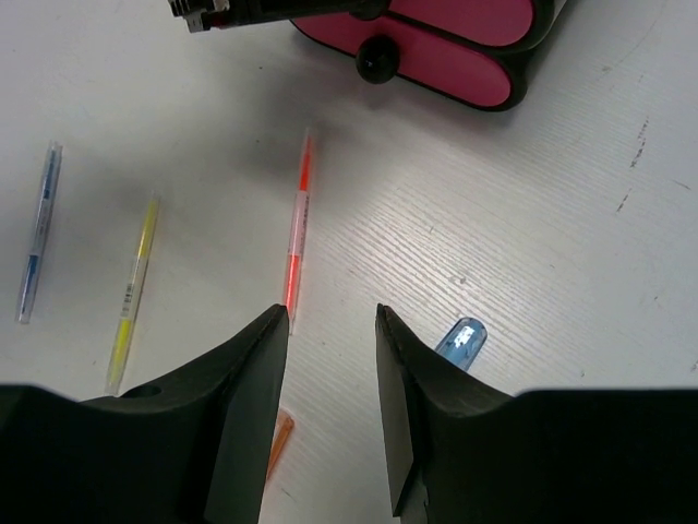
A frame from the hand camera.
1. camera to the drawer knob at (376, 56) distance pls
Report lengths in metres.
0.285 metres.
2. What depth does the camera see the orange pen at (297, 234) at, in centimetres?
30.4 centimetres.
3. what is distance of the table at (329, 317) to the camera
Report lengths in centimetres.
29.3 centimetres.
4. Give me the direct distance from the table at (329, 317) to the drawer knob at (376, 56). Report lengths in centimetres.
17.9 centimetres.
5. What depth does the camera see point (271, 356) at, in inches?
4.7 inches.
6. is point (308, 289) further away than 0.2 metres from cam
Yes.
